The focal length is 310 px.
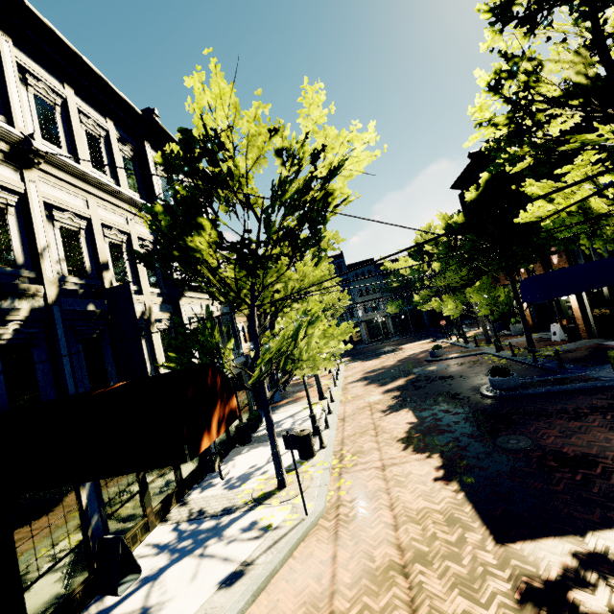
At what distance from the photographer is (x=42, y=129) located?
8.26 m

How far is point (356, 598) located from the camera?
16.8ft

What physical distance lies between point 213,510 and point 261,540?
2464mm

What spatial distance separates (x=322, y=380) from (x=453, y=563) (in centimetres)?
1922

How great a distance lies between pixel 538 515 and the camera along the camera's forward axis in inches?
232

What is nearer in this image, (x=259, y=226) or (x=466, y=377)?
(x=259, y=226)

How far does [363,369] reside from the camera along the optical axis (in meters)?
25.6

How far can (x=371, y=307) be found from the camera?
37.0 metres

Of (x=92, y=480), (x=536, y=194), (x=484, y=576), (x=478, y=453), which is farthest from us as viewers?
(x=536, y=194)

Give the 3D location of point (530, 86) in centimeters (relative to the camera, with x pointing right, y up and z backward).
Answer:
(674, 665, -927)

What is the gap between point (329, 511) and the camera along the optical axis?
7605mm

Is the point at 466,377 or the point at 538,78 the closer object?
the point at 538,78

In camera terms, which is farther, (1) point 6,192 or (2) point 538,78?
(2) point 538,78

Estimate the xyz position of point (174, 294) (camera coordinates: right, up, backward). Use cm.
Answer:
(-517, 50, -1195)

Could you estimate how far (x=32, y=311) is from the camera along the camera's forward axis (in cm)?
659

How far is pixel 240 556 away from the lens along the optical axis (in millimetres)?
6562

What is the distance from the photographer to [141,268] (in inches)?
418

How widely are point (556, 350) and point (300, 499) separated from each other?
1271 cm

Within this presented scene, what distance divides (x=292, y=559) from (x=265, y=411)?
364 cm

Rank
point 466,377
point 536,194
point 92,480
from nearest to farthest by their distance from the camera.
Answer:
point 92,480
point 536,194
point 466,377

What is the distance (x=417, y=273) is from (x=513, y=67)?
65.1ft

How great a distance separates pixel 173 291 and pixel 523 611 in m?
12.3

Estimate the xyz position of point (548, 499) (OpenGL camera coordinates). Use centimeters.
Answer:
(492, -392, -625)
